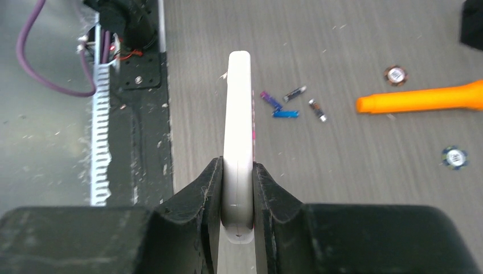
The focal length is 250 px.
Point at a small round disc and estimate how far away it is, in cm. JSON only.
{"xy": [395, 72], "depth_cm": 43.9}
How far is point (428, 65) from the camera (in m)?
0.446
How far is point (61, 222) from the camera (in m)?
0.032
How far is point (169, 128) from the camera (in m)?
0.411
